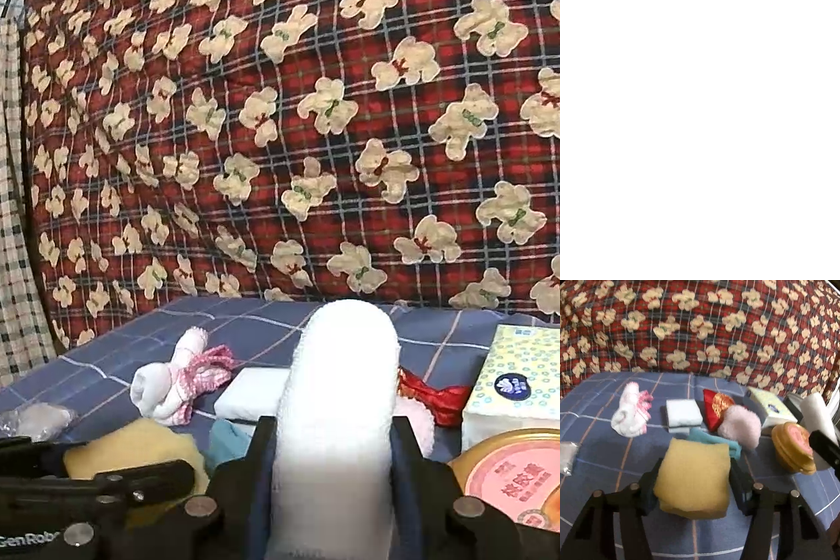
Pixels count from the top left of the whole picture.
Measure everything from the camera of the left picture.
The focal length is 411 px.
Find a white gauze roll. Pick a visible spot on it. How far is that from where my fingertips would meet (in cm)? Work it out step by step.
Where the fingertips would meet: at (333, 435), depth ≈ 12.9 cm
White gauze roll: at (334, 430), depth ≈ 9.9 cm
Forward = object depth - fingertip depth = 9.9 - 12.9 = -3.0 cm
Right of the fingertips ≈ 0.0 cm
Down from the fingertips ≈ -1.0 cm
Distance = sqrt(forward^2 + right^2 + down^2) = sqrt((-3.0)^2 + 0.0^2 + (-1.0)^2) = 3.2 cm
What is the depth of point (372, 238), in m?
0.480
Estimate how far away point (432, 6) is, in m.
0.331
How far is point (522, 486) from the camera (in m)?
0.152
